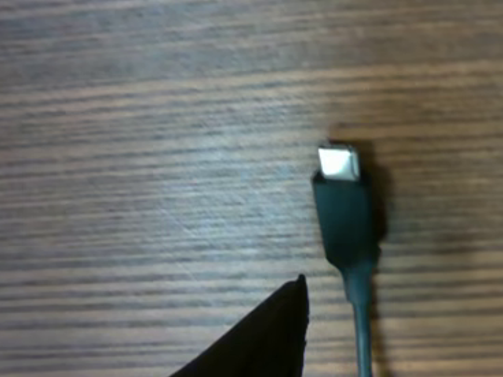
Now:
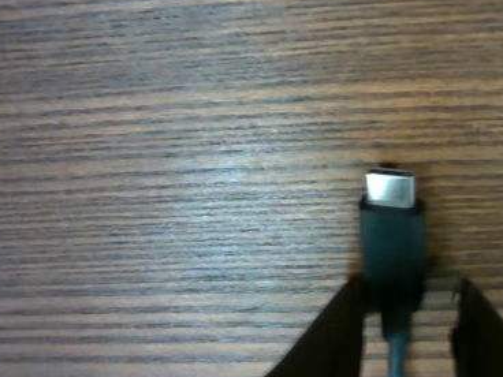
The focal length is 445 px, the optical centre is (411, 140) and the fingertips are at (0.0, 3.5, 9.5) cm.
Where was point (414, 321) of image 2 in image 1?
[376, 284]
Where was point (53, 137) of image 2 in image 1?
[53, 123]
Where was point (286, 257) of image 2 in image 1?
[266, 227]
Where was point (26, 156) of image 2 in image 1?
[28, 141]
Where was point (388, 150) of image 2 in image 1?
[351, 129]
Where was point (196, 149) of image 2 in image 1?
[181, 132]
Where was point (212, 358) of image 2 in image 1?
[205, 321]
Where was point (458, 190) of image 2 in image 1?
[416, 164]
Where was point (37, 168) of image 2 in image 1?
[39, 152]
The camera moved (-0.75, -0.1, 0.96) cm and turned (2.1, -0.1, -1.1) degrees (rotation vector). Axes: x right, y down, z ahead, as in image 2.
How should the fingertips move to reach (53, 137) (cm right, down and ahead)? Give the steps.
In image 1: (53, 123)
Lens distortion: small
Without the rotation = (53, 123) rotated by (-2.1, 0.1, 1.1) degrees = (55, 132)
Disparity in y = 132 - 137 = -5 px, too small to triangulate
Depth by eye ≈ 8.0 cm
Right of the camera = (x - centre x) * depth / focal length = (53 - 411) * 8.0 / 445 = -6.4 cm
Down from the camera = (y - centre y) * depth / focal length = (137 - 140) * 8.0 / 445 = -0.1 cm
Offset = (right, down, depth) - fingertips = (-6.4, -0.1, 8.0) - (0.0, 3.5, 9.5) = (-6.4, -3.6, -1.5) cm
Is that point where the fingertips would close? no
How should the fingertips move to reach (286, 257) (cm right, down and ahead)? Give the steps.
In image 1: (266, 227)
Lens distortion: small
Without the rotation = (266, 227) rotated by (-2.1, 0.1, 1.1) degrees = (264, 241)
Disparity in x = 264 - 286 = -22 px
Pixels from centre = 264 - 411 = -147 px
Depth = (focal length * move right - pixels from centre * move ahead) / disparity = (445 * (-0.75) - (-147) * 0.96) / (-22) = (-333.75 - (-141.12)) / (-22) = -192.63 / (-22) = 8.8 cm
Right of the camera = (x - centre x) * depth / focal length = (286 - 411) * 8.8 / 445 = -2.5 cm
Down from the camera = (y - centre y) * depth / focal length = (257 - 140) * 8.8 / 445 = 2.3 cm
Offset = (right, down, depth) - fingertips = (-2.5, 2.3, 8.8) - (0.0, 3.5, 9.5) = (-2.5, -1.2, -0.7) cm
Is that point where the fingertips would close? maybe
